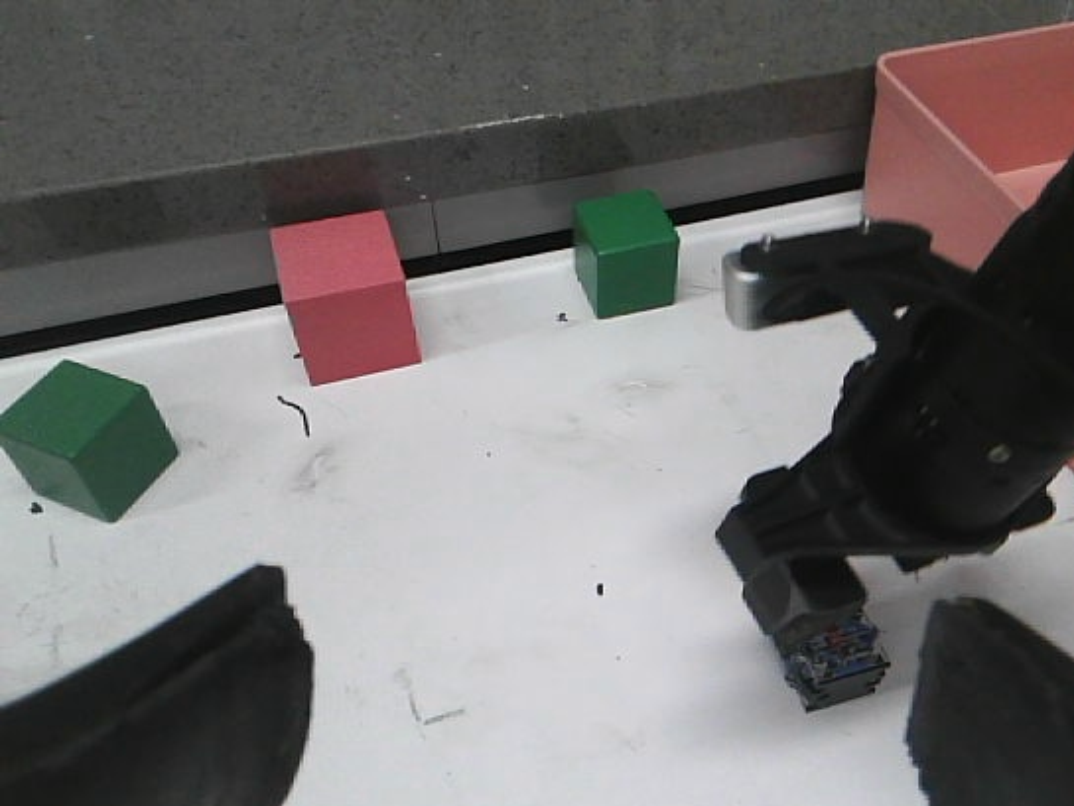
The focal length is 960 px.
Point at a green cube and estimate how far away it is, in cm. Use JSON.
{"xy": [85, 434], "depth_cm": 42.9}
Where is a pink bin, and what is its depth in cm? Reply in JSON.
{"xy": [978, 117], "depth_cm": 60.6}
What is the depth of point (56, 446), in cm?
42.4
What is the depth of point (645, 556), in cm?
45.3
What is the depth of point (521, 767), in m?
0.386
